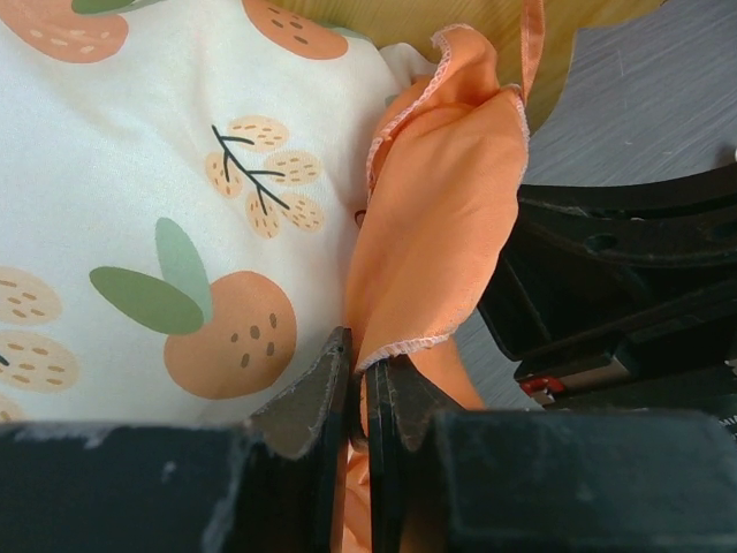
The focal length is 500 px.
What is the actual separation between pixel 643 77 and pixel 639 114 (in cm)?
4.3

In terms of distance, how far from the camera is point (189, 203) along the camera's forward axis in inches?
5.41

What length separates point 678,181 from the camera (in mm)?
160

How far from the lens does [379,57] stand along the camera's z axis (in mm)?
179

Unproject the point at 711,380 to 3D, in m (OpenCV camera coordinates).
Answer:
(0.094, 0.029, 0.134)

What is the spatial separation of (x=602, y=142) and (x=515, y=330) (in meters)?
0.32

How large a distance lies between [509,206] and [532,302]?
0.194 ft

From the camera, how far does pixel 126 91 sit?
13.6 cm

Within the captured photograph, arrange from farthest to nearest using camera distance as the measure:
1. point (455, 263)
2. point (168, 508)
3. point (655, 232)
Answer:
point (655, 232), point (455, 263), point (168, 508)

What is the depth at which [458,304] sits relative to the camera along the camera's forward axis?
0.382ft

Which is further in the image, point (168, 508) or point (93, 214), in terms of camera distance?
point (93, 214)

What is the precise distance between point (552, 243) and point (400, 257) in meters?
0.06

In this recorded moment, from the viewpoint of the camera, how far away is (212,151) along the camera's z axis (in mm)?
145

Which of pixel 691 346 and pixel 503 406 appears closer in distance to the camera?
pixel 691 346

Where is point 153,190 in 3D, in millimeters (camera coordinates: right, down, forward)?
(-58, -23, 134)

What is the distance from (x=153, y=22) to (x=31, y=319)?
3.51 inches

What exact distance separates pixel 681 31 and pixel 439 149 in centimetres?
52.3

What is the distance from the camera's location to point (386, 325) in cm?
11.8

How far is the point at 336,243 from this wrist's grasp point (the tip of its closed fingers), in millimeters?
31

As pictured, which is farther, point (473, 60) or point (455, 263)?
point (473, 60)

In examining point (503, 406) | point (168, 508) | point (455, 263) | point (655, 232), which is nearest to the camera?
point (168, 508)

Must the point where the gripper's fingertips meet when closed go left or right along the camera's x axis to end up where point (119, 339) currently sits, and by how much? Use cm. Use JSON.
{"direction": "left", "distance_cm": 6.3}

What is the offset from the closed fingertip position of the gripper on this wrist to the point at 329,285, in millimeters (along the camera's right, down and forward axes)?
(-10, -16, 3)

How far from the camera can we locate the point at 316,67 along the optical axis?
0.17 meters

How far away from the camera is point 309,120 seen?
16.1 cm

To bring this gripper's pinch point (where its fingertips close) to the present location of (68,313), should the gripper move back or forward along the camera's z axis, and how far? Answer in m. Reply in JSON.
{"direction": "back", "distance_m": 0.024}

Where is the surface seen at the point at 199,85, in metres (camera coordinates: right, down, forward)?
(-0.050, -0.056, 0.147)
